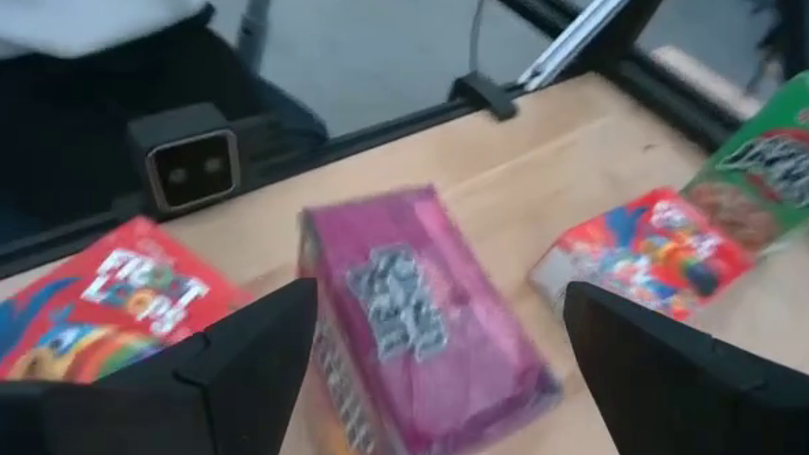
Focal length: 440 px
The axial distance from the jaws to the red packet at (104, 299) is 2.1 inches.
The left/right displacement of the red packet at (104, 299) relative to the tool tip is 5.1 inches left.
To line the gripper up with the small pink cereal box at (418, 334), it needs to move 0.3 inches left.
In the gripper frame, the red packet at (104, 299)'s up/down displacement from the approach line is 1.3 inches down.
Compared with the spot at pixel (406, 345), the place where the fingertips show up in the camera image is higher.
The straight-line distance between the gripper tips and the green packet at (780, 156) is 12.2 inches.
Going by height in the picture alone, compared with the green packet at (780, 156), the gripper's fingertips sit lower.
